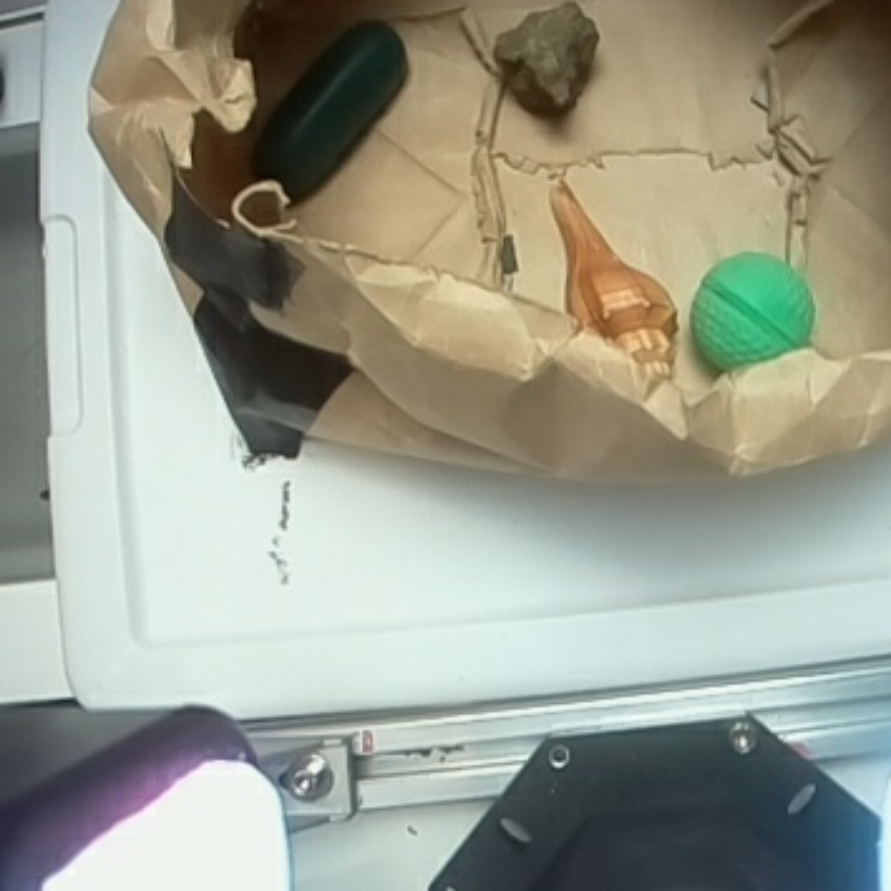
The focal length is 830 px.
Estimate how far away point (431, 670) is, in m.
0.290
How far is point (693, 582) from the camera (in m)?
0.290
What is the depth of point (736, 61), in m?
0.303
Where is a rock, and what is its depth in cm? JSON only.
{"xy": [544, 56], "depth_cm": 27.4}
